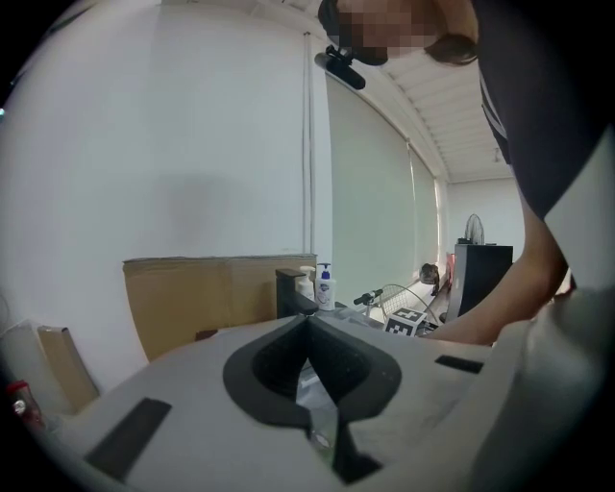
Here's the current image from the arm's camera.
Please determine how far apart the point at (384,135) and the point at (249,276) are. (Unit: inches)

approx 75.8 in

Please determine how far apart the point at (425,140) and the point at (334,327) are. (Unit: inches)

approx 122.3 in

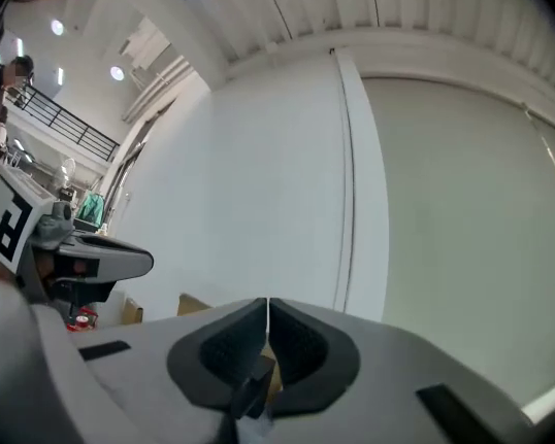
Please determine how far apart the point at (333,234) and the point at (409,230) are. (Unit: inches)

approx 14.8 in

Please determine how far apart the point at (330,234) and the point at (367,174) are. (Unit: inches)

approx 8.6 in

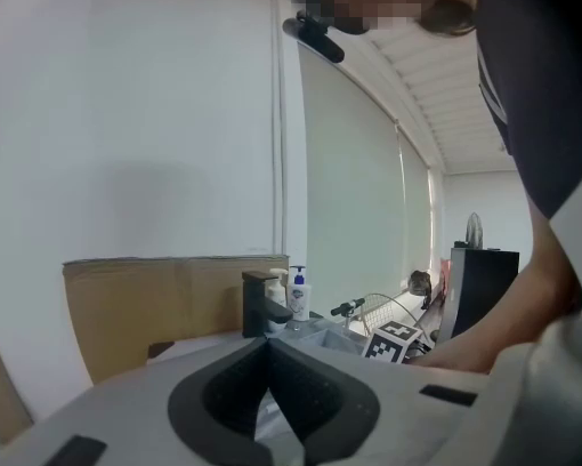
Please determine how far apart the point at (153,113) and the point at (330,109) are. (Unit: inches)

approx 45.3 in

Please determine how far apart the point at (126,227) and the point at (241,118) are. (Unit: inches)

approx 18.4 in

